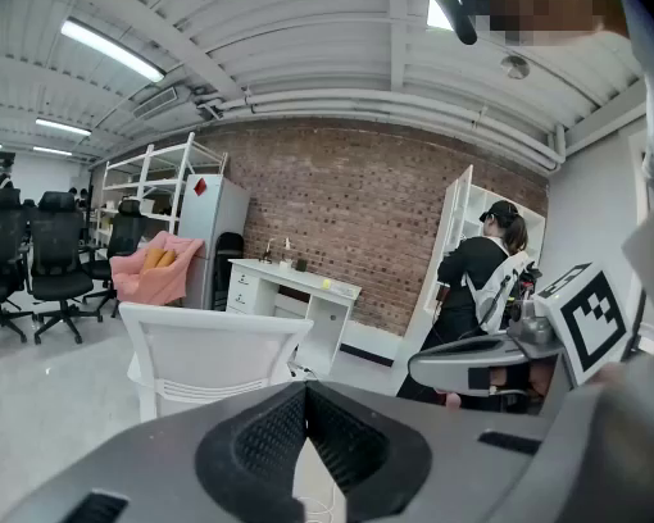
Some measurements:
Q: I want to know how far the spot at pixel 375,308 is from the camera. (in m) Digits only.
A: 1.95
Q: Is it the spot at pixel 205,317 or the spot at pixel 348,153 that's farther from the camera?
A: spot at pixel 348,153
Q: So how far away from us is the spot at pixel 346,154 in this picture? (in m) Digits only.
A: 1.99
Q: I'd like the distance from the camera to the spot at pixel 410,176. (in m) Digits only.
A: 1.86
